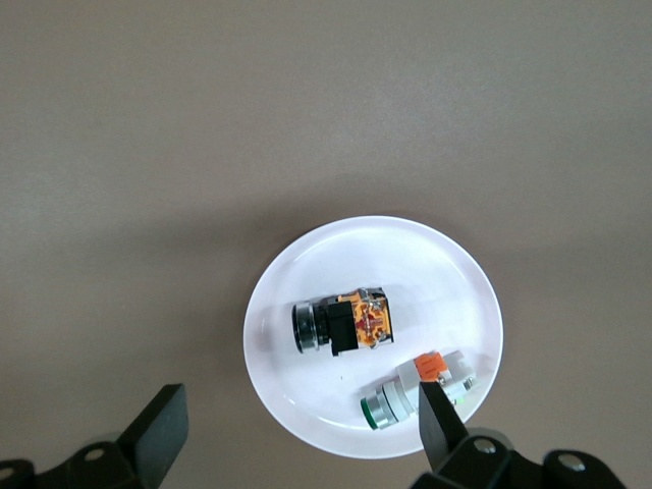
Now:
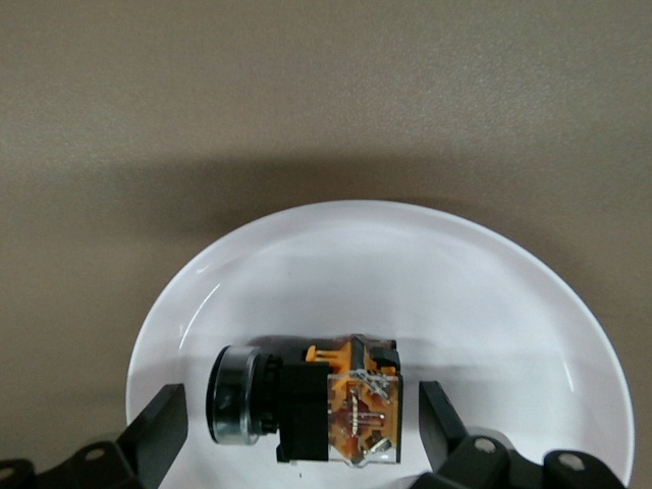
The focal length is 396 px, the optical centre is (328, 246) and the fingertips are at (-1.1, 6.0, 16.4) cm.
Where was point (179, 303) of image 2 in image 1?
[266, 286]
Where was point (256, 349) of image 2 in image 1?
[311, 303]
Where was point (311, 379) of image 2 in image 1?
[343, 309]
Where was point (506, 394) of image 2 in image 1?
[441, 305]
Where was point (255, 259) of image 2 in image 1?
[301, 257]
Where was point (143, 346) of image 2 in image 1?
[250, 313]
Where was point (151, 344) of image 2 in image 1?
[254, 311]
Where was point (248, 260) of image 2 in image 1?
[297, 258]
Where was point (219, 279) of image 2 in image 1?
[283, 271]
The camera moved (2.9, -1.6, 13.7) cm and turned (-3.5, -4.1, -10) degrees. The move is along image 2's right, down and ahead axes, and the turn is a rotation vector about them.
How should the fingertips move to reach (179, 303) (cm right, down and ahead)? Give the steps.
Same point in image 1: (266, 286)
Lens distortion: small
Corrected for the turn = (266, 286) rotated by (3.5, 4.1, 10) degrees = (291, 253)
Shift in x = 291 - 179 = 112 px
Pixels from centre = 291 - 328 = -37 px
Depth = (focal length · move right - pixels from centre · move ahead) / shift = (396 · 2.9 - (-37) · 13.7) / 112 = (1148.4 - (-506.9)) / 112 = 1655.3 / 112 = 14.8 cm
Right of the camera = (x - centre x) · depth / focal length = (179 - 328) · 14.8 / 396 = -5.6 cm
Down from the camera = (y - centre y) · depth / focal length = (303 - 246) · 14.8 / 396 = 2.1 cm
Offset = (right, down, depth) - fingertips = (-5.6, 2.1, 14.8) - (-1.1, 6.0, 16.4) = (-4.5, -3.9, -1.6) cm
Would closing now pinch that exact spot? no
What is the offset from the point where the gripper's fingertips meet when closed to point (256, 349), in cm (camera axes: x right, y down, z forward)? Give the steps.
Same point in image 1: (311, 303)
Lens distortion: small
Corrected for the turn = (311, 303) rotated by (3.5, 4.1, 10) degrees = (332, 277)
Shift in x = 332 - 256 = 76 px
Pixels from centre = 332 - 328 = 4 px
Depth = (focal length · move right - pixels from centre · move ahead) / shift = (396 · 2.9 - 4 · 13.7) / 76 = (1148.4 - 54.8) / 76 = 1093.6 / 76 = 14.4 cm
Right of the camera = (x - centre x) · depth / focal length = (256 - 328) · 14.4 / 396 = -2.6 cm
Down from the camera = (y - centre y) · depth / focal length = (349 - 246) · 14.4 / 396 = 3.7 cm
Offset = (right, down, depth) - fingertips = (-2.6, 3.7, 14.4) - (-1.1, 6.0, 16.4) = (-1.5, -2.3, -2.0) cm
Would closing now pinch that exact spot? no
